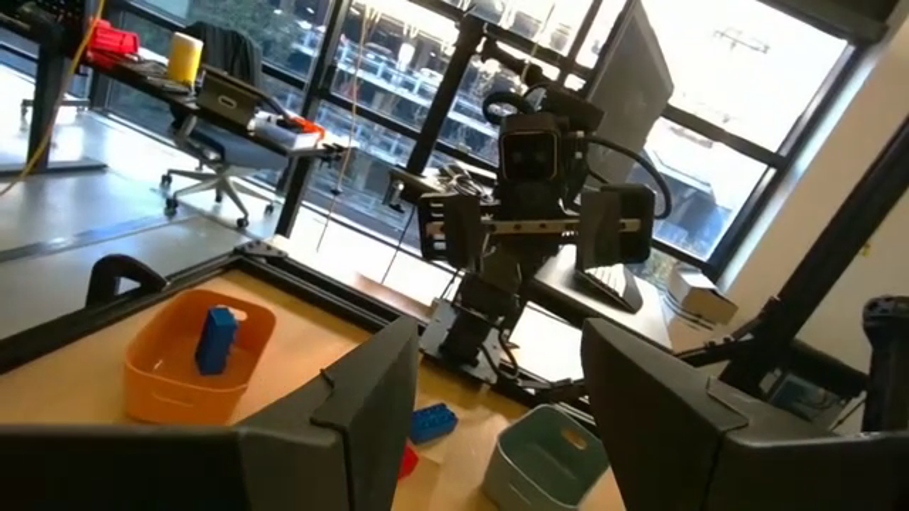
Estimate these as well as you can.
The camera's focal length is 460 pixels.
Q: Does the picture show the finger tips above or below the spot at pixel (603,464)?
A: In the picture, the finger tips are above the spot at pixel (603,464).
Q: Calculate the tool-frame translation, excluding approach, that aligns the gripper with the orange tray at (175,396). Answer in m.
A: Shift 0.252 m left and 0.186 m down.
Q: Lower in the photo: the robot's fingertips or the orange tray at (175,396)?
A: In the photo, the orange tray at (175,396) appears lower than the robot's fingertips.
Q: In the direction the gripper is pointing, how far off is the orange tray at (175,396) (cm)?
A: Approx. 22.6 cm.
